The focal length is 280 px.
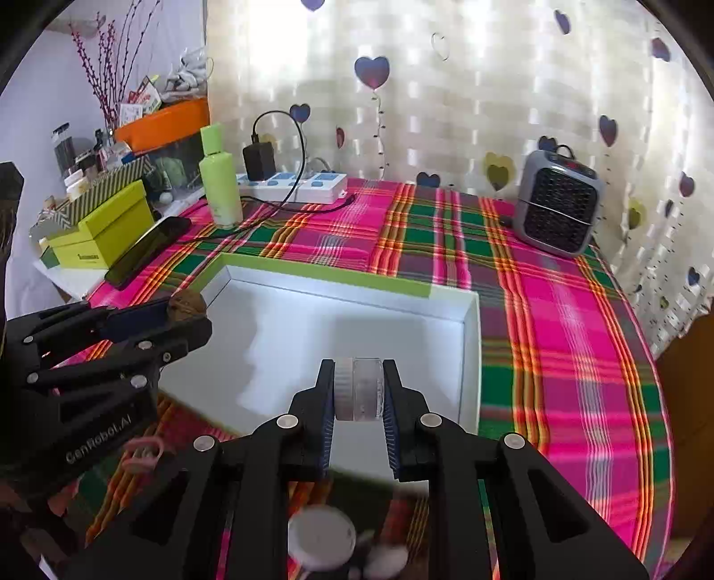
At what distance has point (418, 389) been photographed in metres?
0.181

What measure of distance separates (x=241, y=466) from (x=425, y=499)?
11.9 cm

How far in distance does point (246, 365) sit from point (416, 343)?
13.4cm

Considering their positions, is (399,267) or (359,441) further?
(399,267)

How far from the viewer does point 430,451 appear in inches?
2.73

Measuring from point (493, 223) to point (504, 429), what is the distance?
0.303 m

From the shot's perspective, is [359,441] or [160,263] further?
[160,263]

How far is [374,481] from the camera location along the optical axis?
0.449ft

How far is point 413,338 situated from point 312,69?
1.693ft

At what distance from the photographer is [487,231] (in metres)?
0.337

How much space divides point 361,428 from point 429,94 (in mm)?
483

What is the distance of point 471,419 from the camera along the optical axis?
135 mm

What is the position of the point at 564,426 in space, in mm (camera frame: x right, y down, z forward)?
(157, 95, 144)

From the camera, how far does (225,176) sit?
1.020 feet

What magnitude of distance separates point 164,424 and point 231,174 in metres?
0.311

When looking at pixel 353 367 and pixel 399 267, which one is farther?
pixel 399 267

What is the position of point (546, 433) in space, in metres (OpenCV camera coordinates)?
(0.137, 0.096, 0.144)

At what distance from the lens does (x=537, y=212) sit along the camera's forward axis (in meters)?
0.276

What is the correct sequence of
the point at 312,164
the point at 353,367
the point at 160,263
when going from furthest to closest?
the point at 312,164 > the point at 160,263 > the point at 353,367

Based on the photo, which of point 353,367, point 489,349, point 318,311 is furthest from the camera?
point 318,311

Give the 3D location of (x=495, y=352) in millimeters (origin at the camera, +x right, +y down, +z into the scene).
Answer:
(114, 43, 200)

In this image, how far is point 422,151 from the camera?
1.417ft

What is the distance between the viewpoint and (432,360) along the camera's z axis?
197 millimetres
